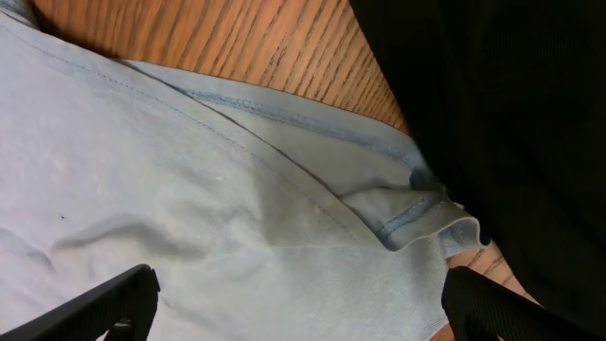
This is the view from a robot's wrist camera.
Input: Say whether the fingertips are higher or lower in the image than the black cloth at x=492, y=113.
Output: lower
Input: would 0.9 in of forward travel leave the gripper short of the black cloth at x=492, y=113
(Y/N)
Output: Y
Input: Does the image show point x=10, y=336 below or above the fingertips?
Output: below
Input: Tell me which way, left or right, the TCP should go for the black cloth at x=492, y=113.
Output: right
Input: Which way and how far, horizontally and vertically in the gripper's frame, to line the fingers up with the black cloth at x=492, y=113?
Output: 3.2 in to the right; 1.6 in up
